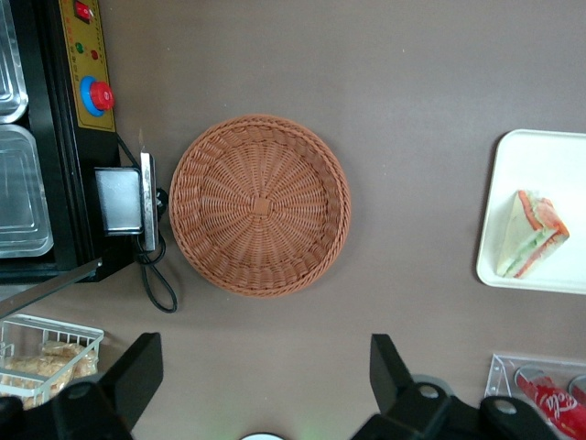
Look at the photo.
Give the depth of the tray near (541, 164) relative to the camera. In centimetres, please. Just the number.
58.1
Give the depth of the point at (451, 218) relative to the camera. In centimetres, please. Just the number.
60.7
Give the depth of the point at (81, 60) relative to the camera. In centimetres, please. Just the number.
50.8
